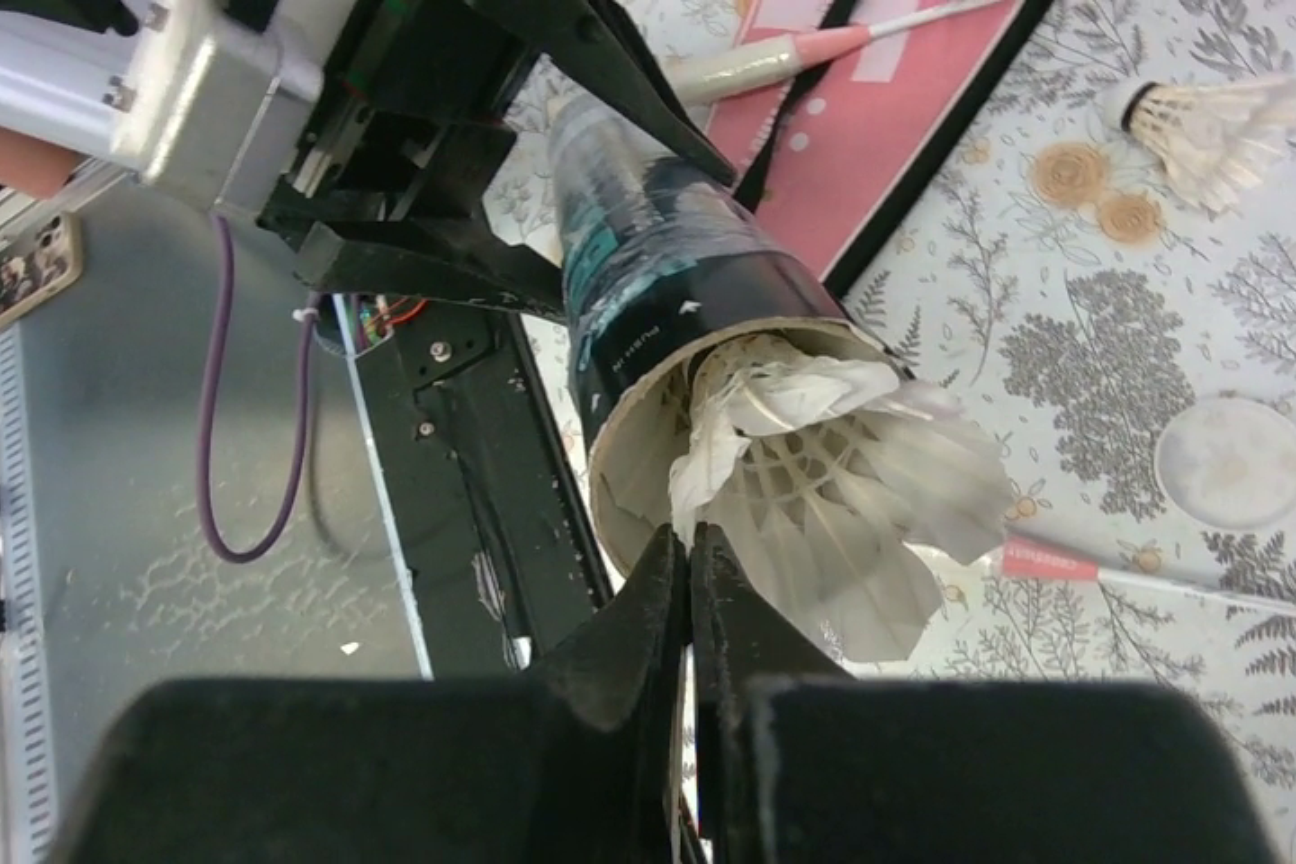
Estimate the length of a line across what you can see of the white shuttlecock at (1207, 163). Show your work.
Actual span ≈ 6.0 cm
Edge pixels: (1204, 87), (1209, 210)
Span in the image = √((1209 - 1204)² + (210 - 87)²) = 123 px
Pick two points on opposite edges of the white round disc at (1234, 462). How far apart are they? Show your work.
Actual span ≈ 6.3 cm
Edge pixels: (1234, 398), (1234, 530)
Span in the image = 530 - 398 = 132 px
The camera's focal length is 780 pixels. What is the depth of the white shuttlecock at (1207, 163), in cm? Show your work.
Distance from the camera = focal length · actual span / span in the image = 780 · 6.0 / 123 = 38.0 cm
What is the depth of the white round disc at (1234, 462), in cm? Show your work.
Distance from the camera = focal length · actual span / span in the image = 780 · 6.3 / 132 = 37.2 cm
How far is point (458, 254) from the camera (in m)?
0.265
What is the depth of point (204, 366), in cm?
62.2
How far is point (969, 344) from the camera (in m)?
0.428
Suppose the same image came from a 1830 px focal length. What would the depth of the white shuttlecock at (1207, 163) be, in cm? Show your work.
Distance from the camera = focal length · actual span / span in the image = 1830 · 6.0 / 123 = 89.3 cm
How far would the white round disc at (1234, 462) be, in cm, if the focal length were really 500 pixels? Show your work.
Distance from the camera = focal length · actual span / span in the image = 500 · 6.3 / 132 = 23.9 cm
